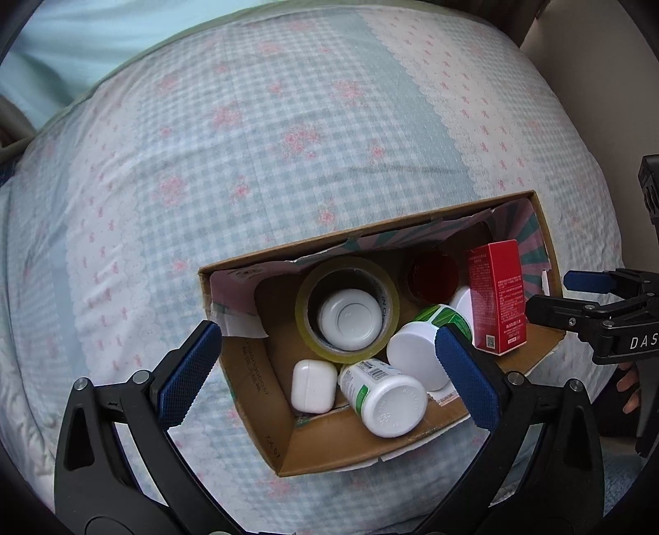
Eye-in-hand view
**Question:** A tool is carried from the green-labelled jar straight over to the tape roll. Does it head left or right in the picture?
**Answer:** Left.

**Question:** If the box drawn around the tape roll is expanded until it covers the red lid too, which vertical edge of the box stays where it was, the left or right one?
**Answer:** Left.

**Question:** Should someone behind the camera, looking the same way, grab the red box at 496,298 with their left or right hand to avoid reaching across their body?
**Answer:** Right.

